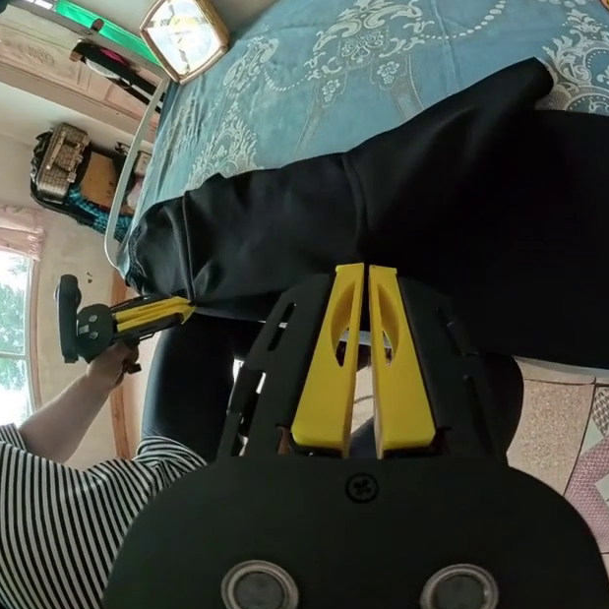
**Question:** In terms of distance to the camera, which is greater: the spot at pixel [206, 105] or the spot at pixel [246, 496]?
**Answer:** It's the spot at pixel [206, 105].

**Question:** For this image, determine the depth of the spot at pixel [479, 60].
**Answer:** The camera is 0.267 metres from the spot at pixel [479, 60].

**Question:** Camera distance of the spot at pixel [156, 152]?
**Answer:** Somewhere near 1.084 metres.

